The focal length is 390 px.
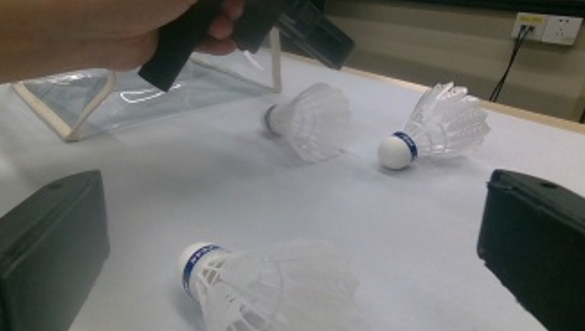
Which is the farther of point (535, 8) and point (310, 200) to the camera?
point (535, 8)

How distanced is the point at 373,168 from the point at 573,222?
24.2 cm

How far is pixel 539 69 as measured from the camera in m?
1.36

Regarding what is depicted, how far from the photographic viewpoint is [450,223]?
25.1 cm

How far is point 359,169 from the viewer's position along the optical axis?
30.5 centimetres

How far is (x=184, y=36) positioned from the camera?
245 mm

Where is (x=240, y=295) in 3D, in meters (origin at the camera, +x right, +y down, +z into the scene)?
(-0.020, 0.048, 0.144)

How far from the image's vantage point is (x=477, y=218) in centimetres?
25.7

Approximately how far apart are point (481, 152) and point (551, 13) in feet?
4.02

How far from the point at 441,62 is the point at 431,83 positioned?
0.10 meters

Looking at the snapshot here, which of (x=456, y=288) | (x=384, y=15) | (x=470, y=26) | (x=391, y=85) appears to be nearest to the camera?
(x=456, y=288)

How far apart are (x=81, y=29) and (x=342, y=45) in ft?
0.56

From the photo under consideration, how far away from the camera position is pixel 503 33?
139.1 centimetres

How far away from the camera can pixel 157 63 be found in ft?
0.81

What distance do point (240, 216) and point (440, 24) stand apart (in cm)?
151.9

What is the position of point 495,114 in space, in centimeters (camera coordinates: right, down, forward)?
(21.4, -5.5, 43.3)

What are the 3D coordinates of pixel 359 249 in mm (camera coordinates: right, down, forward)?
(36, 47, 223)

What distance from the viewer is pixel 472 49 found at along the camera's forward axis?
1475mm

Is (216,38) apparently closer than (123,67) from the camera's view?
No

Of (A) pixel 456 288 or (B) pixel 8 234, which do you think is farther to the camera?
(A) pixel 456 288

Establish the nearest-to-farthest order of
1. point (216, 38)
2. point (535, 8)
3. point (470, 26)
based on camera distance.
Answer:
point (216, 38) < point (535, 8) < point (470, 26)

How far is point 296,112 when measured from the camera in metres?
0.32

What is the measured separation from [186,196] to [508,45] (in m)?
1.46
